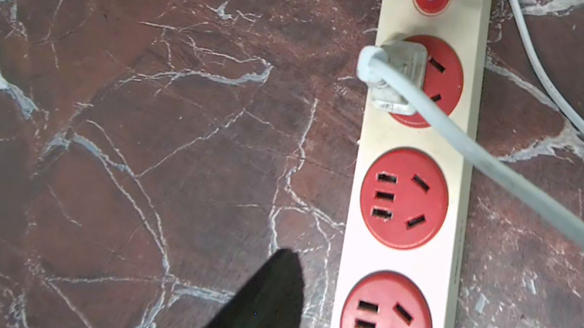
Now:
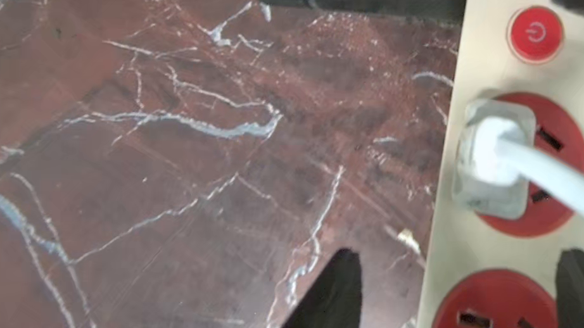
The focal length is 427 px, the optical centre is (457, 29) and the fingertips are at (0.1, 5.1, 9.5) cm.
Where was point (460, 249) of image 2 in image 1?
[380, 137]
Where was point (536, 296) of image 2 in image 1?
[426, 161]
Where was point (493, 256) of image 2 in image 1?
[400, 139]
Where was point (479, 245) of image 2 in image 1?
[392, 133]
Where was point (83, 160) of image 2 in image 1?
[136, 107]
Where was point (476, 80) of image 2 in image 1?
[390, 29]
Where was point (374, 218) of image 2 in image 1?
[340, 131]
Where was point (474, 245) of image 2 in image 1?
[388, 133]
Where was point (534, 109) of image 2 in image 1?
[427, 46]
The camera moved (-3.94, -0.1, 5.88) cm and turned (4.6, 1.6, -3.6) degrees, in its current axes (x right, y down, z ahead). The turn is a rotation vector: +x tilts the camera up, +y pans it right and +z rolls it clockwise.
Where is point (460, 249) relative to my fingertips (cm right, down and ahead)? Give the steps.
Match in image 1: (380, 137)
Lens distortion: small
With the camera's turn undone = (380, 137) rotated by (-4.6, -1.6, 3.6) degrees = (358, 169)
Parallax in x = 358 - 460 = -102 px
Pixels from centre = 358 - 457 = -99 px
Depth = (focal length · move right - pixels from centre · move ahead) / parallax = (427 · (-3.94) - (-99) · 5.88) / (-102) = (-1682.38 - (-582.12)) / (-102) = -1100.26 / (-102) = 10.8 cm
Right of the camera ≈ 0.1 cm
Down from the camera ≈ 5.2 cm
Offset = (right, down, depth) - fingertips = (0.1, 5.2, 10.8) - (0.1, 5.1, 9.5) = (0.0, 0.1, 1.3) cm
Would closing now pinch that exact spot? maybe
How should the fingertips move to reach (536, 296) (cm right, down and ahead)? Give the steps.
Match in image 1: (426, 161)
Lens distortion: small
With the camera's turn undone = (426, 161) rotated by (-4.6, -1.6, 3.6) degrees = (403, 197)
Parallax in x = 403 - 536 = -133 px
Pixels from centre = 403 - 457 = -54 px
Depth = (focal length · move right - pixels from centre · move ahead) / parallax = (427 · (-3.94) - (-54) · 5.88) / (-133) = (-1682.38 - (-317.52)) / (-133) = -1364.86 / (-133) = 10.3 cm
Right of the camera ≈ 1.9 cm
Down from the camera ≈ 6.0 cm
Offset = (right, down, depth) - fingertips = (1.9, 6.0, 10.3) - (0.1, 5.1, 9.5) = (1.8, 0.9, 0.8) cm
Would closing now pinch that exact spot? maybe
